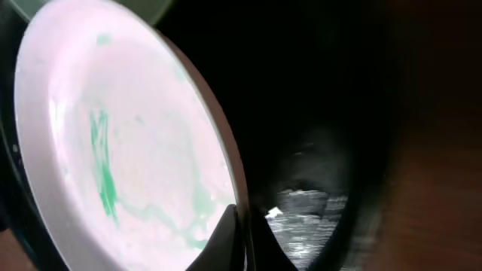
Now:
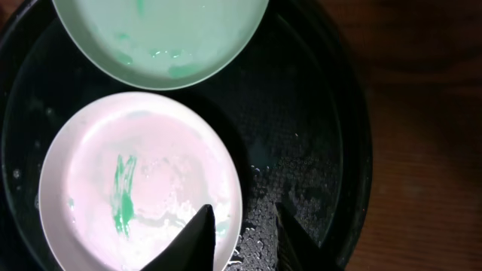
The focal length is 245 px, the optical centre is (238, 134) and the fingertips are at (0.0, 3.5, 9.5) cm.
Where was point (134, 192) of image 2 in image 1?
[112, 165]
